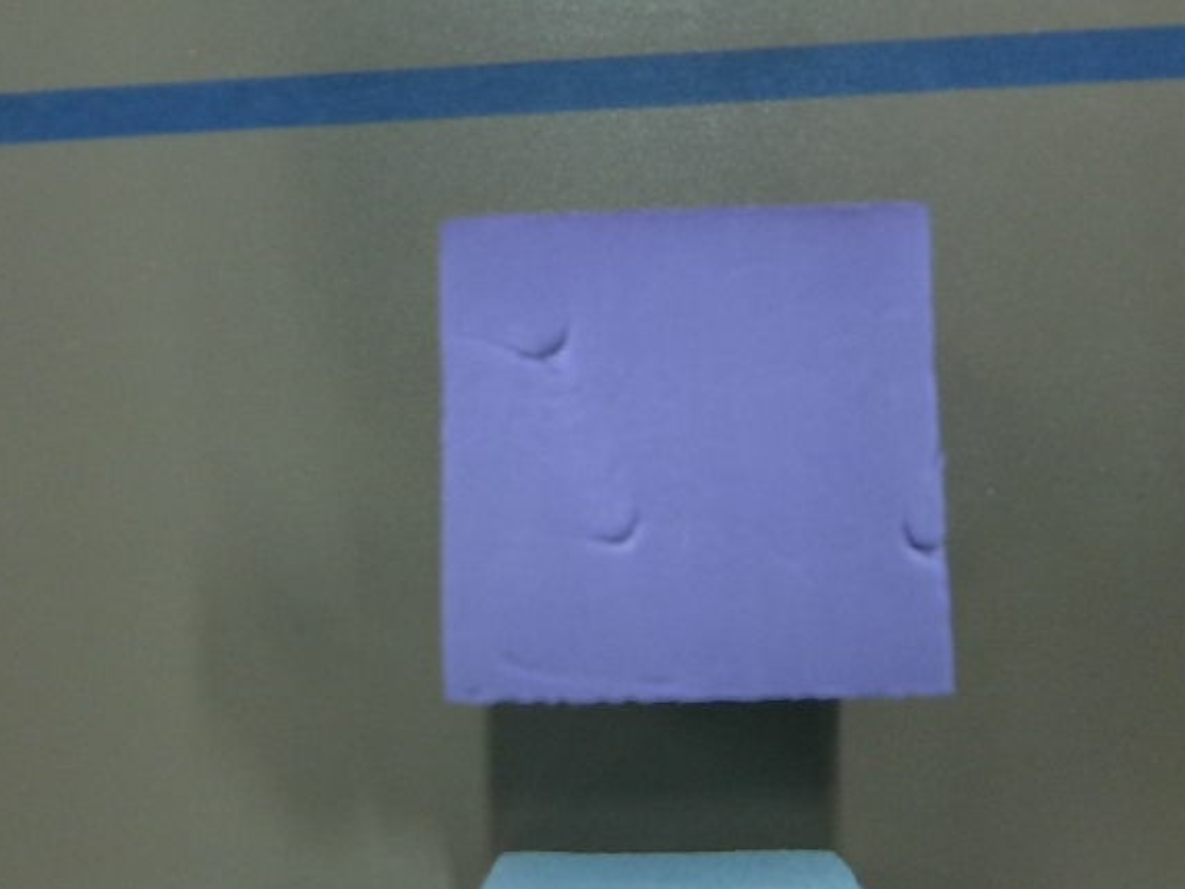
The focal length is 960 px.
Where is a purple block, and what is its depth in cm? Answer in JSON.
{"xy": [695, 500], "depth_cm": 11.7}
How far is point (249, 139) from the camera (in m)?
0.18
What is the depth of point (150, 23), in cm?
18.7
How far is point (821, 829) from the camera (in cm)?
17.3
